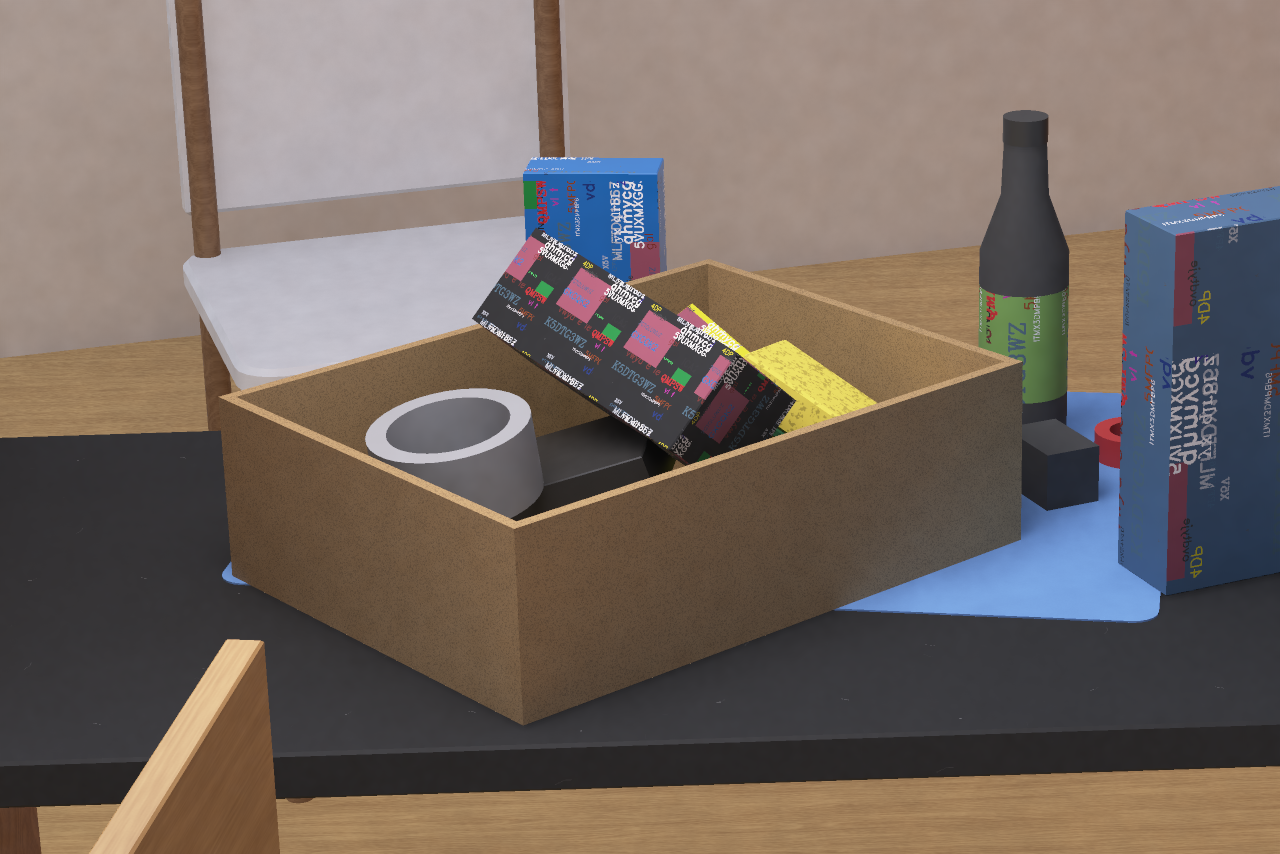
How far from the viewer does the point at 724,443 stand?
201.5cm

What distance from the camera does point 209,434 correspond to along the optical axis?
235.7 cm

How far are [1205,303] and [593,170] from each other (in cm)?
51.4

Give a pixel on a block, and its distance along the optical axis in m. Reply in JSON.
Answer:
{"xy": [1058, 465], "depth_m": 2.164}

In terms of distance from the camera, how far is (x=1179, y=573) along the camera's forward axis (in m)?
2.034

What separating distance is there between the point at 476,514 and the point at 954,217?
10.509ft

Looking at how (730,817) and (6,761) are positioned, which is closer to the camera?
(6,761)

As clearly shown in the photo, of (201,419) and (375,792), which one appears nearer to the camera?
(375,792)

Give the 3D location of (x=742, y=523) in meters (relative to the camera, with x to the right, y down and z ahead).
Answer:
(0.060, 0.057, 1.964)

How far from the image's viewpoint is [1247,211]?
6.546ft

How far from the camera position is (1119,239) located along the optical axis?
5.041 m

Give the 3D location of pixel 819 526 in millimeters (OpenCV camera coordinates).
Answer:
(108, 60, 2006)

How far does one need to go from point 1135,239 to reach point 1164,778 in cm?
144.2

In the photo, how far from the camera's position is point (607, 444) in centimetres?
205.7

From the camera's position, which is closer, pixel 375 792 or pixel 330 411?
pixel 375 792

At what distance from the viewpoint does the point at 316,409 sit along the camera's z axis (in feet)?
6.924

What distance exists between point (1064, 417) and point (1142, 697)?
39.8 centimetres

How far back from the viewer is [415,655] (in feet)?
6.441
